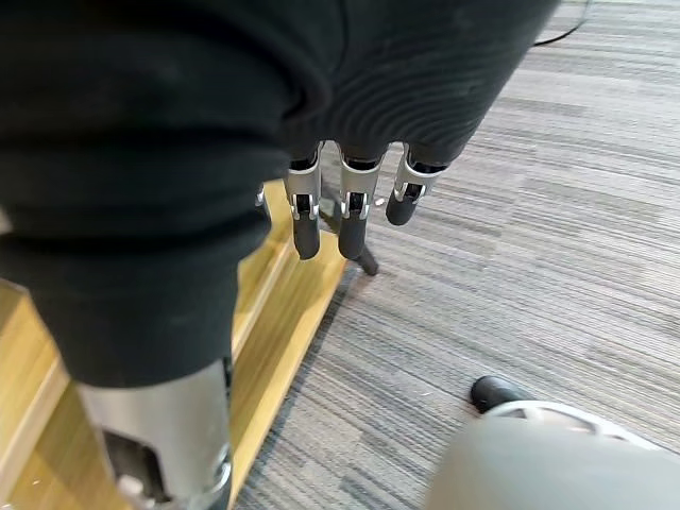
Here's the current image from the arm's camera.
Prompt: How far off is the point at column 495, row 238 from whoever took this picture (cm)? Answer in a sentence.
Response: It's about 57.6 cm away.

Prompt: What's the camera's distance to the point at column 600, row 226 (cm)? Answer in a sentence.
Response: I'd estimate 52.5 cm.

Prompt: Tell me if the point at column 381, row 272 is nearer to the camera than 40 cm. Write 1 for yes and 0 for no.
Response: 0

